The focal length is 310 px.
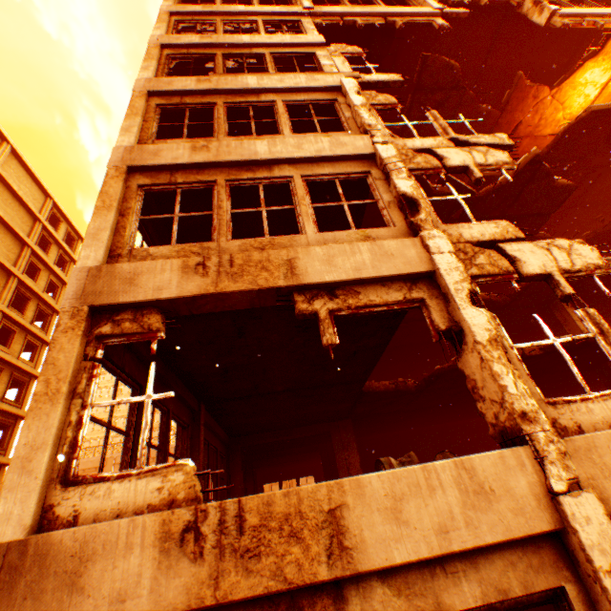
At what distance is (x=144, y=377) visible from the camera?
17.0 feet

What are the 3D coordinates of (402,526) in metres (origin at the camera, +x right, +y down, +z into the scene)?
(0.85, 1.94, 2.68)

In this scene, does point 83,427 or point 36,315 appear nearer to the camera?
point 83,427

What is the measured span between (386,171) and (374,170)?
0.24 meters

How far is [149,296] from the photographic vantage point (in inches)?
154

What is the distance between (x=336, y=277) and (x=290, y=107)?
5476mm

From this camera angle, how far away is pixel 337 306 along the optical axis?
4.12 meters

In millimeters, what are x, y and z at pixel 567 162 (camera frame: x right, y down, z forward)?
(12525, -6822, 14602)

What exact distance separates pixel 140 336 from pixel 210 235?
412 cm

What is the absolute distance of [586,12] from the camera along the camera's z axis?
484 inches

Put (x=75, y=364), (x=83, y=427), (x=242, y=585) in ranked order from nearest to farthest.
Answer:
(x=242, y=585) → (x=83, y=427) → (x=75, y=364)

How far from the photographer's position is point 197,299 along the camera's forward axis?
13.2ft

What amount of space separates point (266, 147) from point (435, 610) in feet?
22.3

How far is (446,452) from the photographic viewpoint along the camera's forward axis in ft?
21.6

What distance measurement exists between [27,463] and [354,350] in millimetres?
5567

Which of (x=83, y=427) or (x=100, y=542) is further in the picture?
(x=83, y=427)

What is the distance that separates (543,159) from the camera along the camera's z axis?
1425cm

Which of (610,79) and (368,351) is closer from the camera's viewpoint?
(368,351)

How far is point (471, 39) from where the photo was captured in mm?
15117

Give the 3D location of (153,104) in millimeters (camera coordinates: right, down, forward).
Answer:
(-3468, -4576, 6957)

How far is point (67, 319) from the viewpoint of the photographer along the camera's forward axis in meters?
3.69

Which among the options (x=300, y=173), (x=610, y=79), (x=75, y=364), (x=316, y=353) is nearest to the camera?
(x=75, y=364)

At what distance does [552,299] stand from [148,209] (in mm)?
15886
